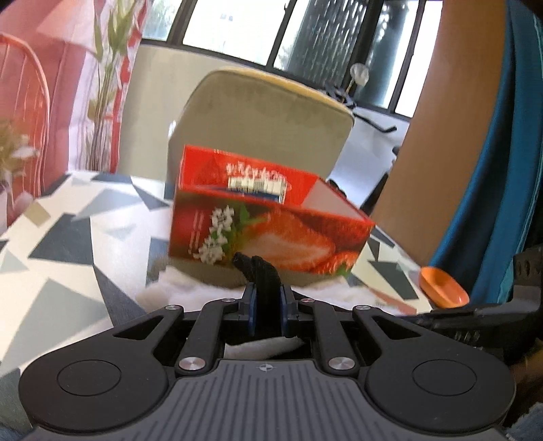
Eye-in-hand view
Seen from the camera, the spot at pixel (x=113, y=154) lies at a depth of 31 in.
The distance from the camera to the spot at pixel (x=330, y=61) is 72 in.
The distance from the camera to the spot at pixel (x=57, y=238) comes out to 12 in.
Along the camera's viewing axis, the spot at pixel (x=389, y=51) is 62 in out.
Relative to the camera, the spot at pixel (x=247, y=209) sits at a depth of 12 in.
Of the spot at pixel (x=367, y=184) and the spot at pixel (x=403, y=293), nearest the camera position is the spot at pixel (x=403, y=293).
